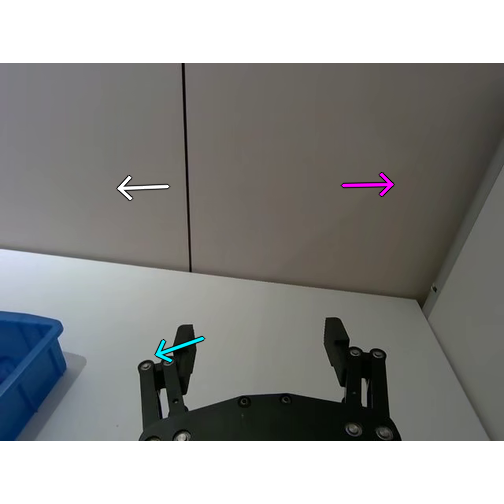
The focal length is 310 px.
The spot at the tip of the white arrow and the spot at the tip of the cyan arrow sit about 11 in from each other.
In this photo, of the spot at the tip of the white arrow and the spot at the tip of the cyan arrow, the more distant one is the spot at the tip of the white arrow.
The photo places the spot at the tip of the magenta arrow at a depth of 18 in.
